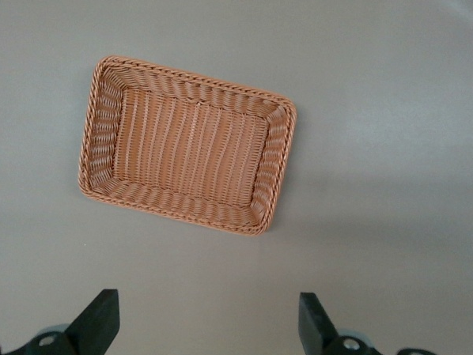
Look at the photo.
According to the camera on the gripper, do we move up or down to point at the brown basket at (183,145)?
up
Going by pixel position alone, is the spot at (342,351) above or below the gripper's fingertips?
below
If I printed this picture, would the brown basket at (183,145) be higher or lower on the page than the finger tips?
higher
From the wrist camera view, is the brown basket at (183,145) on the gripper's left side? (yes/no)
yes
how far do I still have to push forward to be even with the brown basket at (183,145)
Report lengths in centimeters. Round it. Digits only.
42
